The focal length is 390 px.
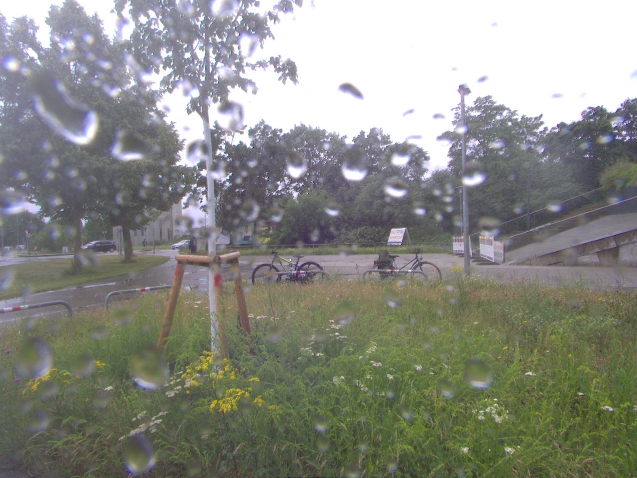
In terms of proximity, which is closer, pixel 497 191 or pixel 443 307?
pixel 443 307

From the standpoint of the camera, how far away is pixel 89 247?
169ft

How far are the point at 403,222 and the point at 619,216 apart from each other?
2817 centimetres

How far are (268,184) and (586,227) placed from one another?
4535 centimetres

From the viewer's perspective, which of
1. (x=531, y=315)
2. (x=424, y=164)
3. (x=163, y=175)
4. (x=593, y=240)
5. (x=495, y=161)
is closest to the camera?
(x=531, y=315)

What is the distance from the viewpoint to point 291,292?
7593mm

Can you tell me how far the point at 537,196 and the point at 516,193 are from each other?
6.63 ft

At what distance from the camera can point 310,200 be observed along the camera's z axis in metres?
40.8

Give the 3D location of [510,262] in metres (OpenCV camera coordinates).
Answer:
(7.64, 0.90, 15.59)

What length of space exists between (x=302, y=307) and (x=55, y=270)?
62.2 feet

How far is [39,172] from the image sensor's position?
48.8 ft

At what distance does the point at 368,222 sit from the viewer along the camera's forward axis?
42.4 metres

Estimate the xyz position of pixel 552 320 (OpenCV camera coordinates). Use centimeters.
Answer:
(283, 95, 473)

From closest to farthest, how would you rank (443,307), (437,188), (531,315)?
(531,315) < (443,307) < (437,188)

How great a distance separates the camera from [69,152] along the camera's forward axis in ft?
47.6

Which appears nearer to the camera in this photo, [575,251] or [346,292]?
[346,292]

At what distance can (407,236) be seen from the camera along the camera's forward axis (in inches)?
1369

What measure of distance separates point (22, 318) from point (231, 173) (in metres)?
46.4

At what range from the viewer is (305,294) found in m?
7.47

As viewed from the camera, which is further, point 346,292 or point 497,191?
point 497,191

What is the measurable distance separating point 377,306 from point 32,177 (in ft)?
48.6

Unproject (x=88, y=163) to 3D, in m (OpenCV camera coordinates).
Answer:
(-8.88, -2.81, 15.09)

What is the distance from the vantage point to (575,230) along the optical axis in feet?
47.1
